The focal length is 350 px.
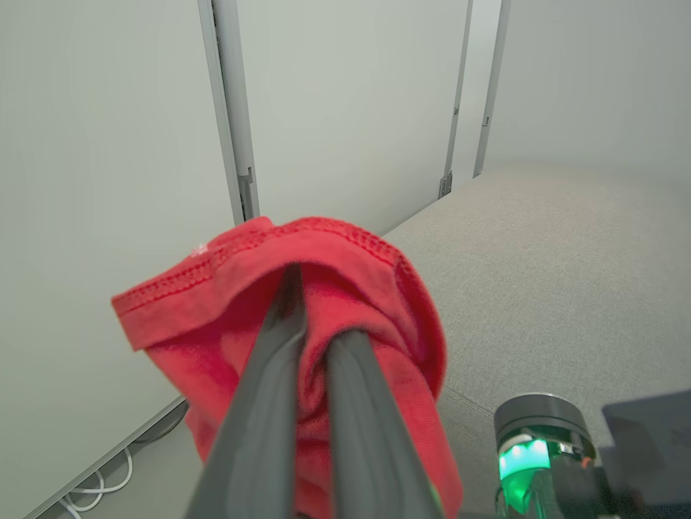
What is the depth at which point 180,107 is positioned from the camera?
1.806 ft

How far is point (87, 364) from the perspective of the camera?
1.785 ft

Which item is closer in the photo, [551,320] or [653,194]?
[551,320]

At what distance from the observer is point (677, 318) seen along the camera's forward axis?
520 millimetres

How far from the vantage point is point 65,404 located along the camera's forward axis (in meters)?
0.530

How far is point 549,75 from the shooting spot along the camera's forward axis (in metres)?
1.140

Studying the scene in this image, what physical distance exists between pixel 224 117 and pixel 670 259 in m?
0.854

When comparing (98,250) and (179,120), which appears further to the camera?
(179,120)

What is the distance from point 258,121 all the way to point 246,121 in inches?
1.15

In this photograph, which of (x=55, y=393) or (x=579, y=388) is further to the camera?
(x=55, y=393)

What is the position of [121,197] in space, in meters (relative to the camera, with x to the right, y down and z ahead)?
(-0.347, -0.096, 0.514)

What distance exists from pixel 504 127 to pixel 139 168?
1.251 m

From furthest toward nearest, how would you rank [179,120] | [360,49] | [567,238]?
[360,49], [567,238], [179,120]

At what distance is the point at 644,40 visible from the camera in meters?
0.955

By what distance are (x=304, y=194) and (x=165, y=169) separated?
37.0 cm

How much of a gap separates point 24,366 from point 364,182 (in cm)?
89.9

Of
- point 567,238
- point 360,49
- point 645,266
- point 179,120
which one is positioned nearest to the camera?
point 179,120

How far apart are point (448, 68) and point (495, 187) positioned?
0.592 m

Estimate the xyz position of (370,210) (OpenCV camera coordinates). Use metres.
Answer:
(0.081, -0.163, 1.163)

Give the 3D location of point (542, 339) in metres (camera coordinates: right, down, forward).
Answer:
(0.255, 0.103, 0.475)

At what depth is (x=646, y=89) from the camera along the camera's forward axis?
3.267 feet

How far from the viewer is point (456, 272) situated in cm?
60.7

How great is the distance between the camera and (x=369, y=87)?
94.8 centimetres
